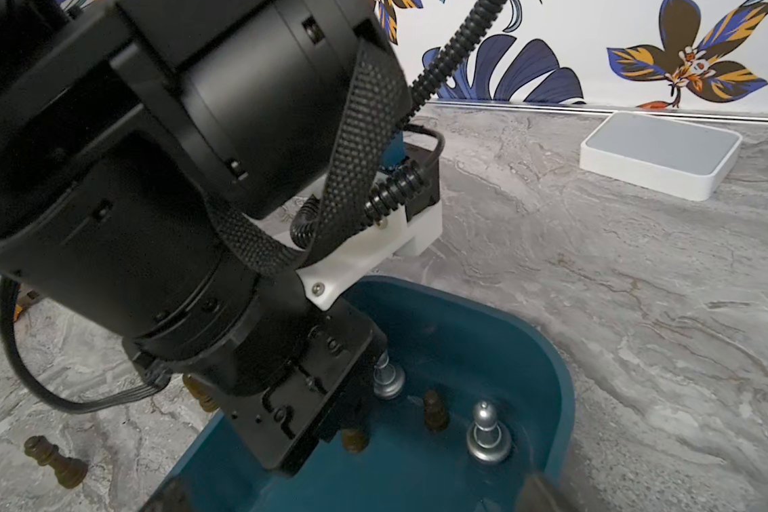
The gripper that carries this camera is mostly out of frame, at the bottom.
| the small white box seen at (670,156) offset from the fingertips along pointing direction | 12.2 in |
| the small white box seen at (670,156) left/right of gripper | right |
